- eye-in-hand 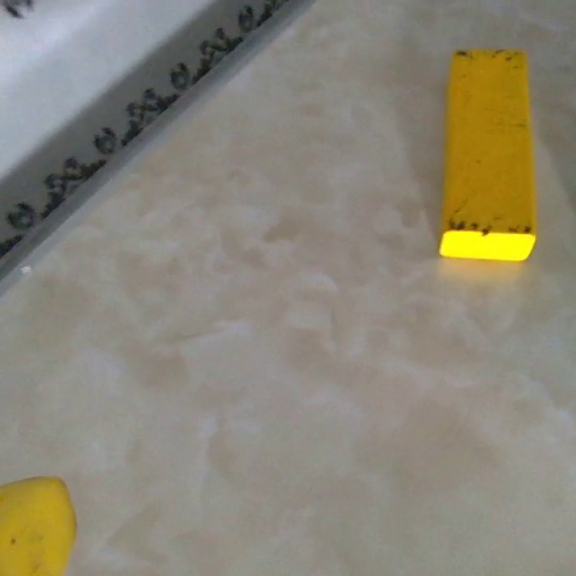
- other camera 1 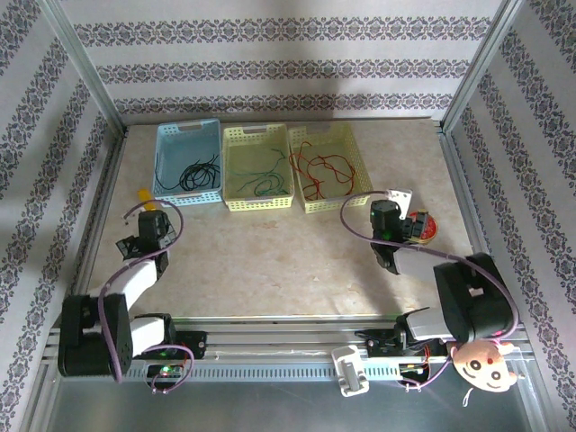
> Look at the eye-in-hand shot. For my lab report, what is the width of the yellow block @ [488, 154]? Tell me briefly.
About 1.2 inches across.
